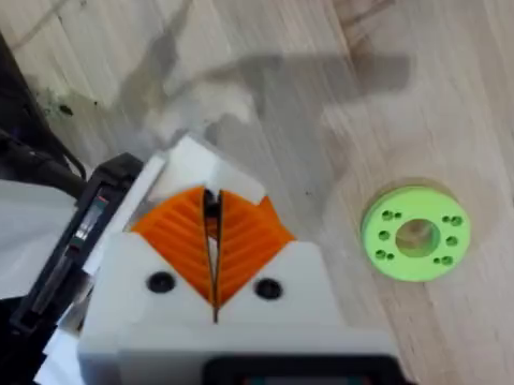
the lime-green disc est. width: 9 centimetres
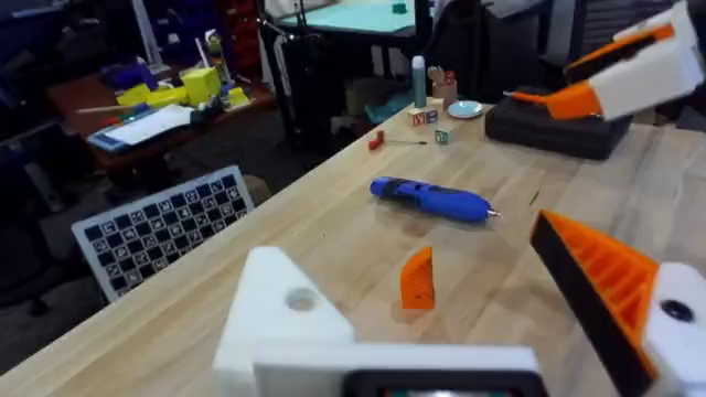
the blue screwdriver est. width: 5 centimetres
